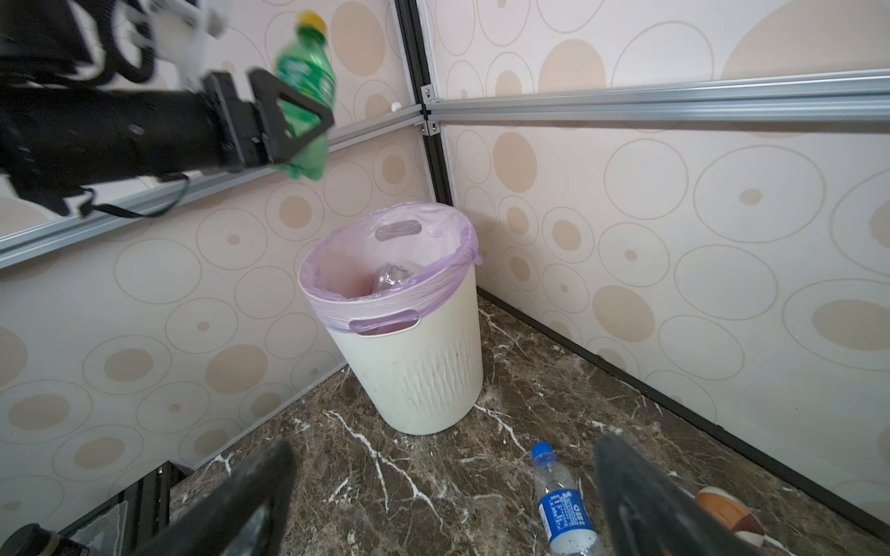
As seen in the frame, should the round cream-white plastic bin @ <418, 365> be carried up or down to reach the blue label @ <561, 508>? Down.
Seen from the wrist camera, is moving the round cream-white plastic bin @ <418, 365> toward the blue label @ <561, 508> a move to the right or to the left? Right.
